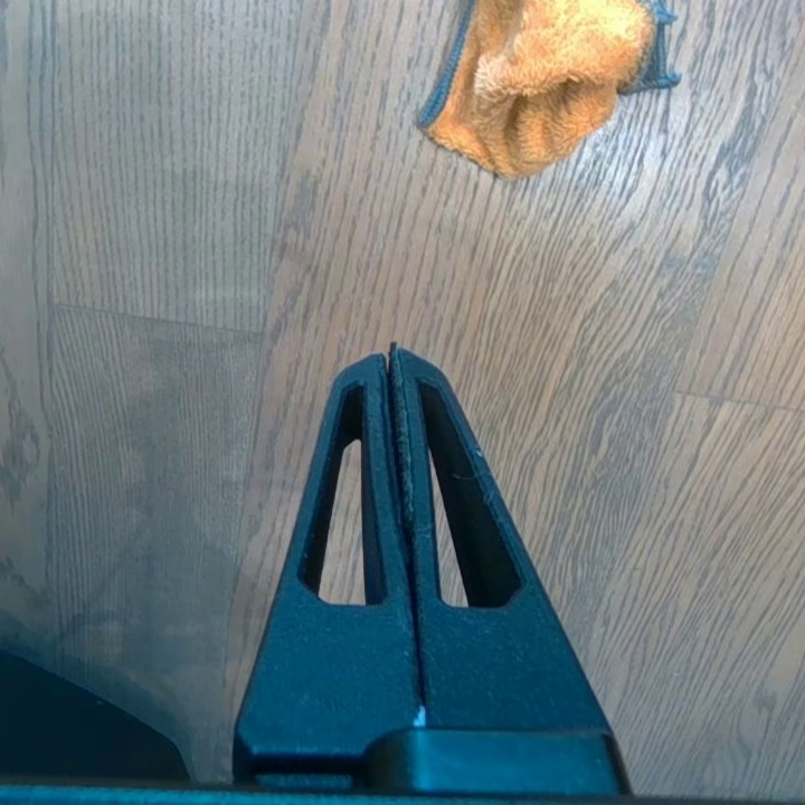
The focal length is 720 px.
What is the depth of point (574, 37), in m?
0.288
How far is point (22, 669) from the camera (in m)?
0.470
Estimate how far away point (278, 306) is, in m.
0.426
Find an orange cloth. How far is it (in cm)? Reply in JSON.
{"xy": [546, 77], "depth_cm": 29.6}
